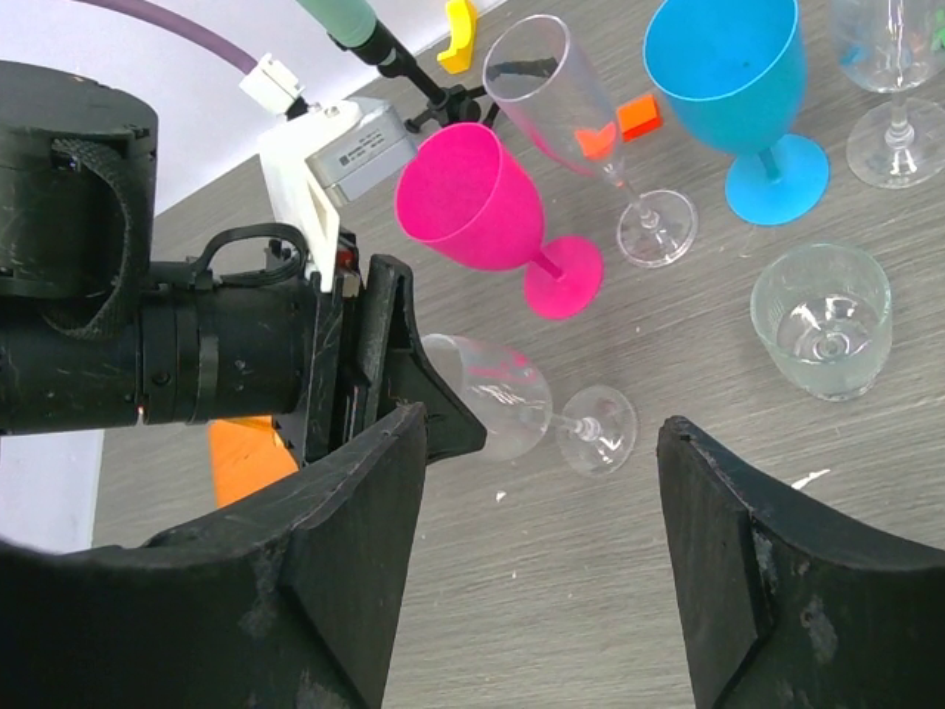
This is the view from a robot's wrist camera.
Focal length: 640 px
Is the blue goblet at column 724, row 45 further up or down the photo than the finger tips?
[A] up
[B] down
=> A
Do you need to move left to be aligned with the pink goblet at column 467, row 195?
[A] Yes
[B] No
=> A
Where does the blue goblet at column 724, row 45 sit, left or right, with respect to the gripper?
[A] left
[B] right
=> B
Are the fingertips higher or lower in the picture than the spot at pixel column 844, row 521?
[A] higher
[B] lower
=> A
